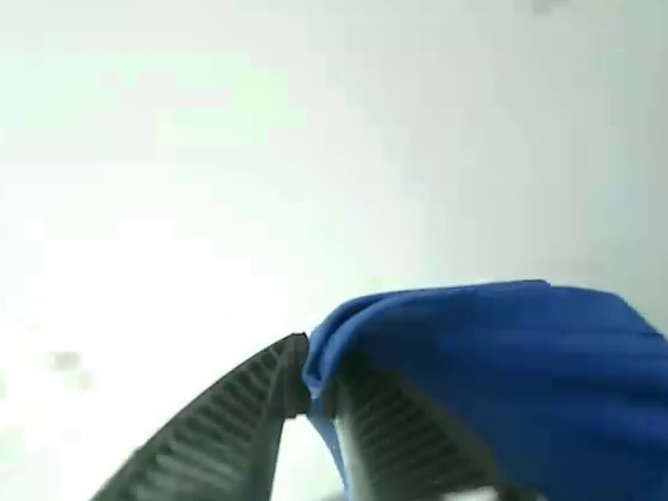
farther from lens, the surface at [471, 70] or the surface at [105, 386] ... The surface at [105, 386].
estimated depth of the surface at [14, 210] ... 50.1 centimeters.
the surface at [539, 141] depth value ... 48.9 centimeters.
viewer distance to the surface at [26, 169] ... 48.9 centimeters.
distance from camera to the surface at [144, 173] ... 49.7 centimeters.
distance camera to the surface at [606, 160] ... 49.4 centimeters.
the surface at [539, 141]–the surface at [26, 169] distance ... 47.0 centimeters.
